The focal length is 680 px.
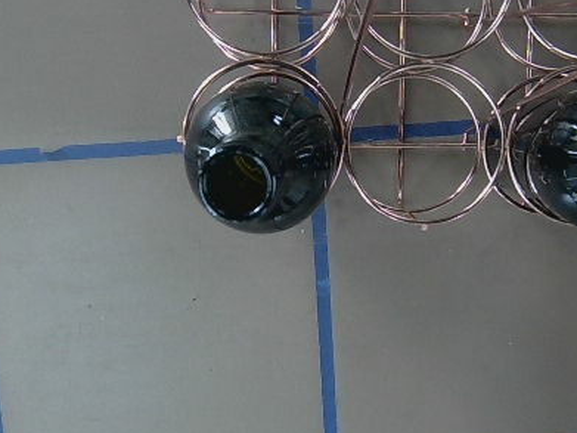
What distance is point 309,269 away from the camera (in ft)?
1.596

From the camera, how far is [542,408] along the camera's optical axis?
19.21 inches

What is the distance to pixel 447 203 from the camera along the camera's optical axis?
470mm

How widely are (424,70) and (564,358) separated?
232 millimetres

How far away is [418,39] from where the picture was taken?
0.465 meters

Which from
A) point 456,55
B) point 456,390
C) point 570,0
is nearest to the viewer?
point 456,55

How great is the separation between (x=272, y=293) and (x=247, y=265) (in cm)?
2.7

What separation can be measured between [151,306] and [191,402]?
0.077 metres

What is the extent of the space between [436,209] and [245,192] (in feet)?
0.903

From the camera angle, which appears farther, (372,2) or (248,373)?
(248,373)

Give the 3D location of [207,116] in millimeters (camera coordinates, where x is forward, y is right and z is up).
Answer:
(314, -36, 45)

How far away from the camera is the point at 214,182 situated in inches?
8.95

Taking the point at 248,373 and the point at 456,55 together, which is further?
the point at 248,373

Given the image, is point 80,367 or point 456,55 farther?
point 80,367

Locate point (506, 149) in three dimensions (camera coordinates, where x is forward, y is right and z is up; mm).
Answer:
(363, 118, 36)

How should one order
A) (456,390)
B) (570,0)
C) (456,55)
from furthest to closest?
(456,390) → (570,0) → (456,55)

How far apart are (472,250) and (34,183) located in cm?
31.2

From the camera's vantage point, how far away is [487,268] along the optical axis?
47.9 cm

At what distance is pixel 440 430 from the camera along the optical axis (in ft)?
1.621

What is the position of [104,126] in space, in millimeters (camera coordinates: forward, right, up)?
(483, -127, 62)

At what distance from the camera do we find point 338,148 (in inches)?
14.39

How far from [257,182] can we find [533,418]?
36.2cm

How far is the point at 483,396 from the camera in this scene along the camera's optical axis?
489mm
